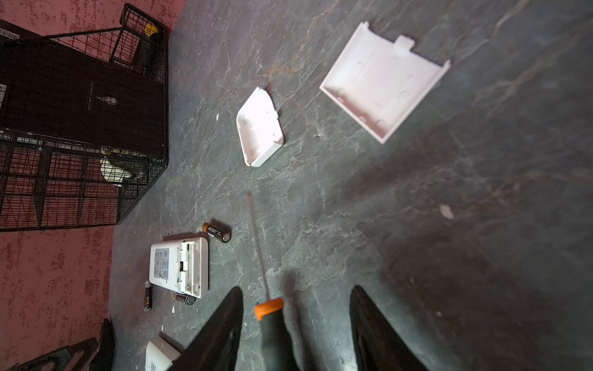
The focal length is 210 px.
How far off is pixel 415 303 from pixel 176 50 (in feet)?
1.592

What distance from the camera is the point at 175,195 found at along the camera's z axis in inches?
12.23

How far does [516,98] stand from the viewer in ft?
0.256

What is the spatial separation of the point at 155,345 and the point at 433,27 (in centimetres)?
40.3

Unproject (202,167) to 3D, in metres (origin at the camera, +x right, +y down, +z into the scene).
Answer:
(-0.111, -0.015, 0.258)

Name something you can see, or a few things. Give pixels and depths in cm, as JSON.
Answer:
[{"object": "dark box", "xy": [81, 90], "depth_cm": 29.7}]

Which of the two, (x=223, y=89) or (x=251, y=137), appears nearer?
(x=251, y=137)

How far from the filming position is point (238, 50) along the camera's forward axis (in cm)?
22.6

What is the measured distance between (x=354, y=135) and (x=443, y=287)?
8.0 cm

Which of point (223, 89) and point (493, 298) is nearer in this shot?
point (493, 298)

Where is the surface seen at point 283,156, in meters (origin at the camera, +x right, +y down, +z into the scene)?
(-0.007, -0.017, 0.161)

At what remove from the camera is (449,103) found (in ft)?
0.300

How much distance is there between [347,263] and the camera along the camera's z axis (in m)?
0.117

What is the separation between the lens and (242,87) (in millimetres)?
213

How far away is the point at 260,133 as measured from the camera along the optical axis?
17.3 cm

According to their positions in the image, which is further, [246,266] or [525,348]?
[246,266]

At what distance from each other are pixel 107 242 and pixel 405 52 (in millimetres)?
909

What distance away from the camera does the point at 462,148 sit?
87 mm
